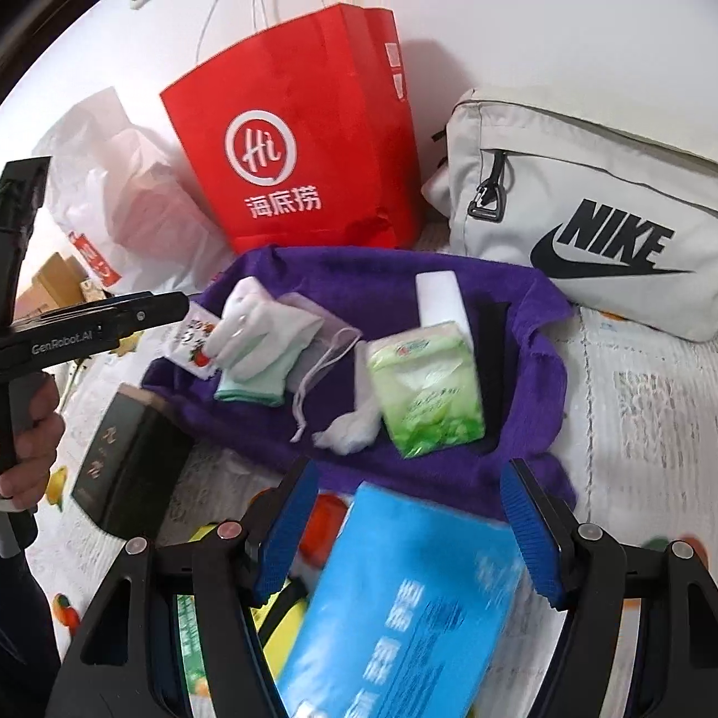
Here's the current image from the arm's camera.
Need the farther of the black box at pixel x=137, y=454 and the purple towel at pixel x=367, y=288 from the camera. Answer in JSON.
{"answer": "purple towel"}
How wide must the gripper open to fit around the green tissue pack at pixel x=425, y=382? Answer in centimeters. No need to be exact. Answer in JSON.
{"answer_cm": 6}
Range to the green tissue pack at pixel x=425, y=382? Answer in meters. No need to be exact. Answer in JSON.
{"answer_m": 0.19}
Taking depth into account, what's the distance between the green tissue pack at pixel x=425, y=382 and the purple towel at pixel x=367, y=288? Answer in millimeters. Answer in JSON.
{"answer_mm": 171}
